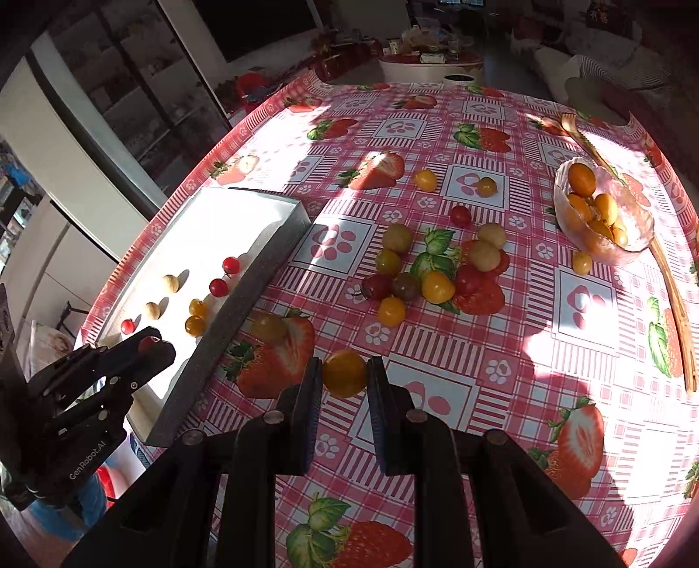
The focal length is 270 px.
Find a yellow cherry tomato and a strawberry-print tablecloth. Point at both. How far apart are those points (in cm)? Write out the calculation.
Yellow cherry tomato: at (344, 373), depth ≈ 11.7 cm
Strawberry-print tablecloth: at (480, 393), depth ≈ 16.0 cm
Offset across the image ≈ 9.9 cm
Depth offset = 16.0 - 11.7 = 4.3 cm
Distance = √(offset across the image² + depth offset²) = √(9.9² + 4.3²) = 10.8 cm
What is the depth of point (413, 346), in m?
0.191
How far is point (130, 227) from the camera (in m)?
1.046
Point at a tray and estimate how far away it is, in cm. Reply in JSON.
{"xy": [244, 301], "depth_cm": 23.6}
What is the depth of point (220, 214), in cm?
33.7
